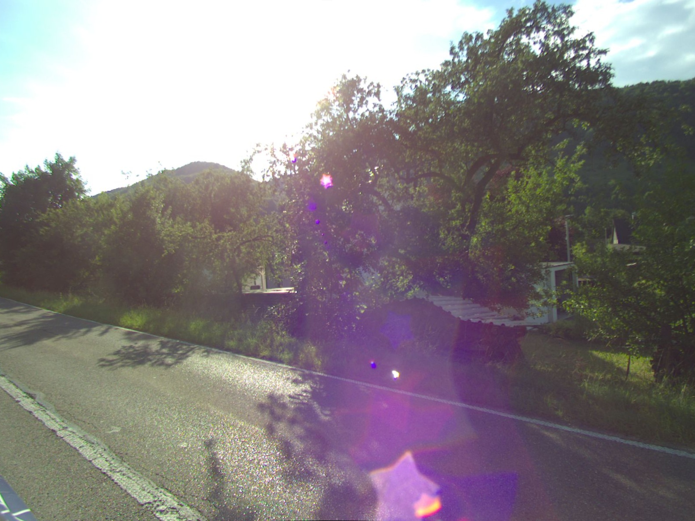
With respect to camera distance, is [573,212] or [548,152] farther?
[548,152]

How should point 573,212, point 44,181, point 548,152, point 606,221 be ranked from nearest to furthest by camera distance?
1. point 606,221
2. point 573,212
3. point 548,152
4. point 44,181

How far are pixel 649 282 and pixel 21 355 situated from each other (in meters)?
9.84

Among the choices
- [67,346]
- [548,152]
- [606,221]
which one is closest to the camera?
[606,221]

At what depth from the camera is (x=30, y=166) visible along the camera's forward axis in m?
28.0

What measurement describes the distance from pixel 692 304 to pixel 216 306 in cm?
1216

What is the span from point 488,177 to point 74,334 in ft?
34.6

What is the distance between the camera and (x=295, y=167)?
11495mm

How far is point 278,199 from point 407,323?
4589mm

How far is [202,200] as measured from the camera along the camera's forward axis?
19928 mm

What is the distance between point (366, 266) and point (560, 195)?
19.2 ft

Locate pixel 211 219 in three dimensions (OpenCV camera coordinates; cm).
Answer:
(-660, -192, 2081)

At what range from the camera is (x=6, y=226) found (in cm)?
2567

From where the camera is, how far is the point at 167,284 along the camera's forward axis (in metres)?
15.0

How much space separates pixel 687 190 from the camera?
18.2 ft

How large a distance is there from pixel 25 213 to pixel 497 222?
2805 centimetres

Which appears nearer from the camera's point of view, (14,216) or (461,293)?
(461,293)

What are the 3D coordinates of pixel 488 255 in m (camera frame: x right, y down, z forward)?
(3.31, -0.11, 10.33)

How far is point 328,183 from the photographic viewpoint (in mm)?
8357

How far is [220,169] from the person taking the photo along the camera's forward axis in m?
21.4

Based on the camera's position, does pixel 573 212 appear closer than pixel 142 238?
Yes

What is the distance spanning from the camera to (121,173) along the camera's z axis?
887 inches

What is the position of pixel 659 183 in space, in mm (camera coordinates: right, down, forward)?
(4198, -1009, 6010)
